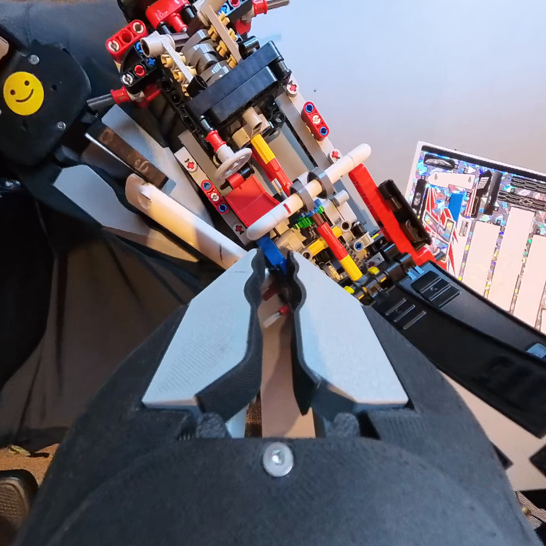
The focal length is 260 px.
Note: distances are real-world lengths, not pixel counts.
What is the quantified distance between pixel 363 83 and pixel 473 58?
88 millimetres

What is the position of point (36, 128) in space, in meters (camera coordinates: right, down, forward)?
(-0.146, -0.089, 0.167)

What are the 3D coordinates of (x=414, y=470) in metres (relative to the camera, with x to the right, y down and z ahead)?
(0.026, 0.037, 0.047)

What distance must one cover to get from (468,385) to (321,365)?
8.0 centimetres

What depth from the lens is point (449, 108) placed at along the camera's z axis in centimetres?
20.3

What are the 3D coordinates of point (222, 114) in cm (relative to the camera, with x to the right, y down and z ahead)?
(-2.6, -8.1, 13.7)

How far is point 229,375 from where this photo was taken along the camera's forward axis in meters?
0.07

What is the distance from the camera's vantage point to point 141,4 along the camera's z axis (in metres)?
0.14

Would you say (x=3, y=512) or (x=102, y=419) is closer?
(x=102, y=419)

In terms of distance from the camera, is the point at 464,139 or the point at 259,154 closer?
the point at 259,154

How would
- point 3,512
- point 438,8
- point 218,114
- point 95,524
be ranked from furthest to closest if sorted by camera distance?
point 3,512
point 438,8
point 218,114
point 95,524

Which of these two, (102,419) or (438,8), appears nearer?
(102,419)

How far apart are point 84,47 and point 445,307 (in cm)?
41.7

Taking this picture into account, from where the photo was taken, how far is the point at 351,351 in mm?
76

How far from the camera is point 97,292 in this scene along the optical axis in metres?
0.30

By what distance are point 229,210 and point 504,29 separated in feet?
0.83

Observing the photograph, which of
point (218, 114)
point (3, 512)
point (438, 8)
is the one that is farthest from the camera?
point (3, 512)

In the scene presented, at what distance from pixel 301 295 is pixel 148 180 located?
0.11 metres

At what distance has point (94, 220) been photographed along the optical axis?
6.75 inches

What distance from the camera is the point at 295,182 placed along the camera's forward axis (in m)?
0.15

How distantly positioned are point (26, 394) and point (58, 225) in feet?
0.60

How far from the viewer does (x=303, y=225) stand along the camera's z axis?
149 millimetres

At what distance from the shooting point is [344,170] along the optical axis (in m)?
0.14
